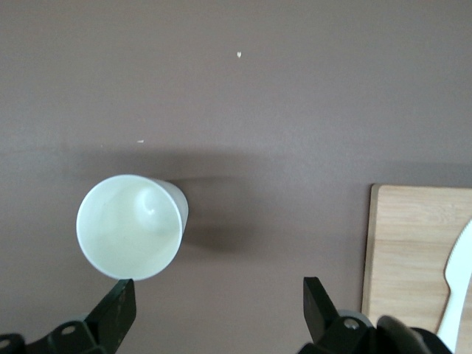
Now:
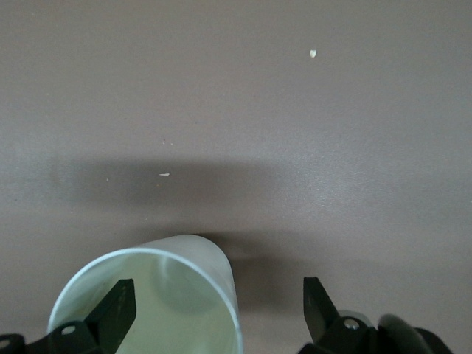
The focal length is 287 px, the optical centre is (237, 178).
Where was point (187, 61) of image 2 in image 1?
[153, 62]
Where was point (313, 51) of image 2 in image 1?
[239, 53]
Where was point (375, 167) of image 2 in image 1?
[283, 132]
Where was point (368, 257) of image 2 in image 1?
[279, 193]
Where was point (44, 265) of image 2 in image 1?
[62, 205]
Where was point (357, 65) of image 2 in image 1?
[270, 62]
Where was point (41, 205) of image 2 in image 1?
[57, 165]
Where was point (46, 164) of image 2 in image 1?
[59, 137]
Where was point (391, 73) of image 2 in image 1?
[293, 67]
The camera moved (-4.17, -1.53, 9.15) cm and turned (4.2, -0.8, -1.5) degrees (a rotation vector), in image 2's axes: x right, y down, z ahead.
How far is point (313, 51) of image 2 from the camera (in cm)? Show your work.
Match in image 1: (239, 53)
Lens distortion: small
Without the rotation = (239, 53) rotated by (-4.2, 0.8, 1.5) degrees = (246, 77)
Shift in x = 246 - 313 = -67 px
Pixels from centre = 246 - 237 = 9 px
Depth = (focal length · move right - pixels from centre · move ahead) / shift = (287 · (-4.17) - 9 · 9.15) / (-67) = (-1196.79 - 82.35) / (-67) = -1279.14 / (-67) = 19.1 cm
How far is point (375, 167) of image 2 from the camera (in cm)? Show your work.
Match in image 1: (283, 132)
Lens distortion: small
Without the rotation = (283, 132) rotated by (-4.2, 0.8, 1.5) degrees = (288, 155)
Shift in x = 288 - 375 = -87 px
Pixels from centre = 288 - 237 = 51 px
Depth = (focal length · move right - pixels from centre · move ahead) / shift = (287 · (-4.17) - 51 · 9.15) / (-87) = (-1196.79 - 466.65) / (-87) = -1663.44 / (-87) = 19.1 cm
